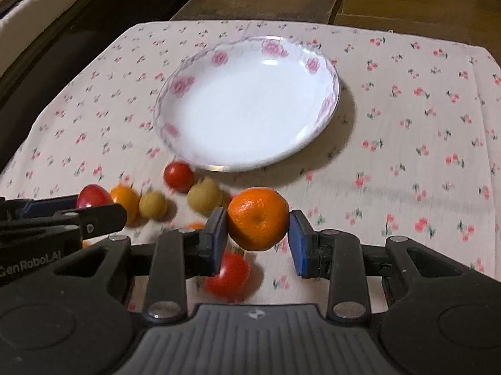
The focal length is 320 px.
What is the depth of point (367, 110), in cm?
30.5
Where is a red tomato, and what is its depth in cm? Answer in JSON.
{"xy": [179, 176], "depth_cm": 27.3}
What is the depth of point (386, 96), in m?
0.31
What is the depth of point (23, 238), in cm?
10.2
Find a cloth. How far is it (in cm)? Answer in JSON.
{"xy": [416, 155], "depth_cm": 26.1}
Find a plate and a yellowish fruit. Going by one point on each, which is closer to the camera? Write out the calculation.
Plate: at (244, 104), depth ~ 33.3 cm
Yellowish fruit: at (153, 205), depth ~ 26.1 cm
Depths: 26.1 < 33.3
Answer: yellowish fruit
